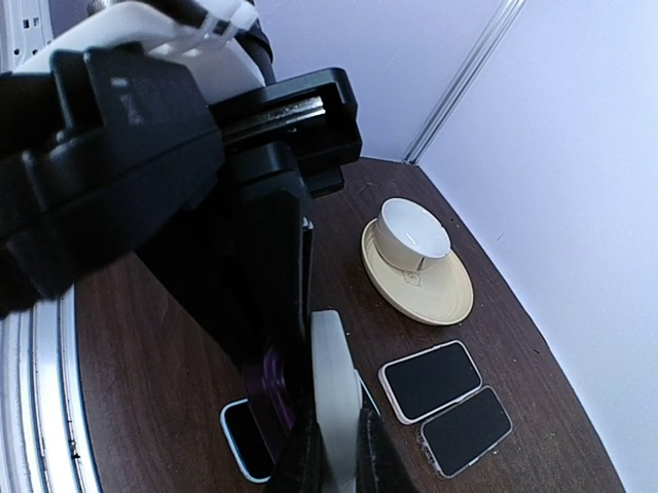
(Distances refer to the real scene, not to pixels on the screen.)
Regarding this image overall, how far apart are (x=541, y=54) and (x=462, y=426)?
70.3cm

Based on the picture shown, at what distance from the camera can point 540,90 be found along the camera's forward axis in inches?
22.79

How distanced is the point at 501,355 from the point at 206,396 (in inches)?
16.98

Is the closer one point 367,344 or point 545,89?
point 367,344

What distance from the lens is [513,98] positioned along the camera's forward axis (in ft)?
2.071

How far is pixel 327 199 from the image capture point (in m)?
0.555

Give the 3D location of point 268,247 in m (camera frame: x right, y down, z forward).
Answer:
(-0.018, 0.001, 0.095)

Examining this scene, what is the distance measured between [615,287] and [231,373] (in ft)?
2.059

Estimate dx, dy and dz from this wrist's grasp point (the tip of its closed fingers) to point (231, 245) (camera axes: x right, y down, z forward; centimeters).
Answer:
(-3.3, -5.4, 1.3)

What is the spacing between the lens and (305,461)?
0.208 ft

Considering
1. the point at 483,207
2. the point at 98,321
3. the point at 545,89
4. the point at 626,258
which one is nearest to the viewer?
the point at 98,321

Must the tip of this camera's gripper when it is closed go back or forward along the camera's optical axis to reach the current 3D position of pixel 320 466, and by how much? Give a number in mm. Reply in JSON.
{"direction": "back", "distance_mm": 27}

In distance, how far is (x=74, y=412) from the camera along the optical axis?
20.8cm

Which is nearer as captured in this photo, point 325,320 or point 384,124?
point 325,320

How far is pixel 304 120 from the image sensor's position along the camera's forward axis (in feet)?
0.325

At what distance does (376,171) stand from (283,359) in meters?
0.638

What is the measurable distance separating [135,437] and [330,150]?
27.2 centimetres

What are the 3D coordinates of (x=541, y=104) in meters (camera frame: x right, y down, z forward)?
(0.421, -0.284, 0.583)

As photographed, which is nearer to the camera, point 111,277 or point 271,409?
point 271,409

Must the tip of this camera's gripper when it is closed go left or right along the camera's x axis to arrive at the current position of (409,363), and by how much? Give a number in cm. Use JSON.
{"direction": "right", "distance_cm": 8.8}

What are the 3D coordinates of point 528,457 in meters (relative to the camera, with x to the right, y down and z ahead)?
(0.269, 0.295, 0.366)

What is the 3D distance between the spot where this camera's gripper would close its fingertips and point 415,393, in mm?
309

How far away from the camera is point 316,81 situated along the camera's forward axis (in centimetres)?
9.2

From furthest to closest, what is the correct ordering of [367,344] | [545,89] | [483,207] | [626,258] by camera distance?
[483,207] → [545,89] → [626,258] → [367,344]

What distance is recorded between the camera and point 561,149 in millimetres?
558

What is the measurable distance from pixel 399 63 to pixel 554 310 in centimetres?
58.2

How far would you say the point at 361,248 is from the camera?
0.509 meters
